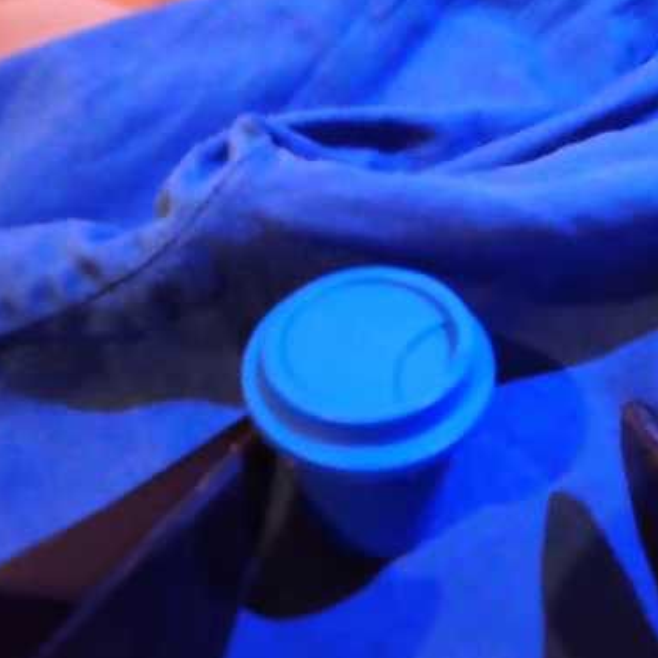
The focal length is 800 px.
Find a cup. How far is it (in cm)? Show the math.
Position in the image: (368, 370)
Opposite edges: (306, 287), (441, 481)
Span in pixels = √((441 - 306)² + (481 - 287)²) = 236 px
Real span ≈ 3.5 cm
Depth = focal length × real span / span in pixels = 800 × 3.5 / 236 = 11.9 cm
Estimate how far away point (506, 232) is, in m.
0.132
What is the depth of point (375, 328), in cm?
11.5
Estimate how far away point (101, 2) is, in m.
0.288
